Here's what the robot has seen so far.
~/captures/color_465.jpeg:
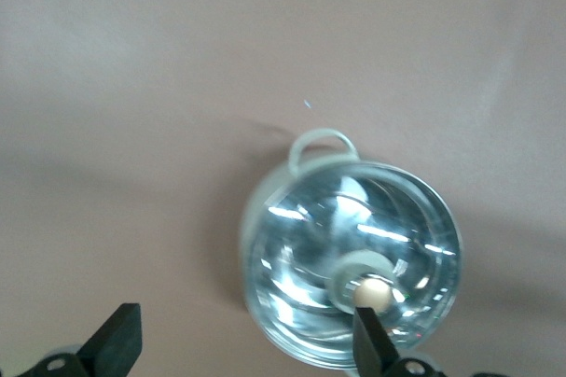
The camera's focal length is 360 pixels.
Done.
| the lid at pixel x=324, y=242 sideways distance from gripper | 83 mm right |
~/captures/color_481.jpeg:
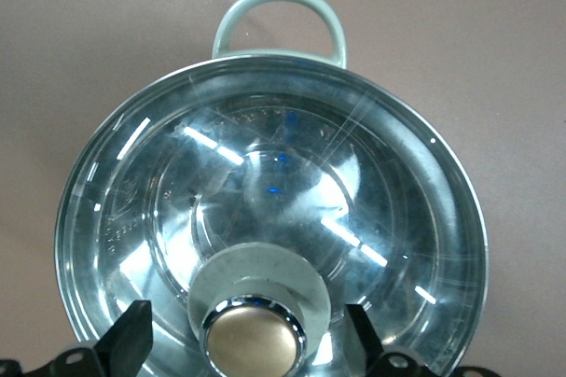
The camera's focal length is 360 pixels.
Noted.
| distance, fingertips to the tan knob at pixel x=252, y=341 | 16 mm |
